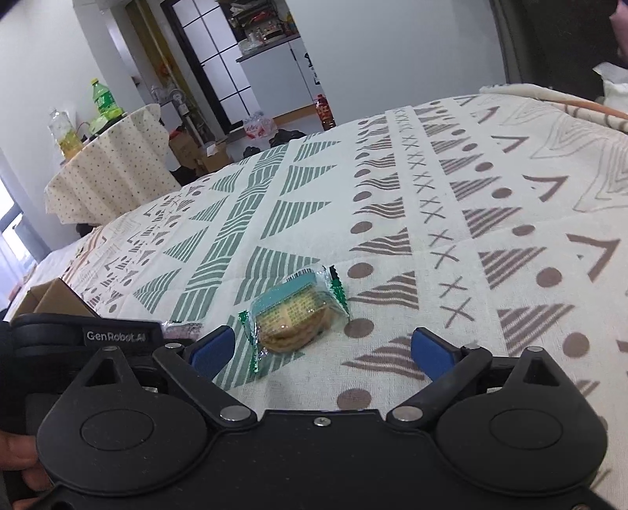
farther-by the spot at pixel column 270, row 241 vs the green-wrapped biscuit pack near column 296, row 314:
10.1 centimetres.
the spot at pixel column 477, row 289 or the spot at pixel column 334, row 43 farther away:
The spot at pixel column 334, row 43.
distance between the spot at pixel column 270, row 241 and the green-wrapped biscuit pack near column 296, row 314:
11.7 centimetres.
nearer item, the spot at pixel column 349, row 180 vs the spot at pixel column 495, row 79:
The spot at pixel column 349, row 180.
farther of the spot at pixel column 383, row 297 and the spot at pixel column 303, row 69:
The spot at pixel column 303, row 69.
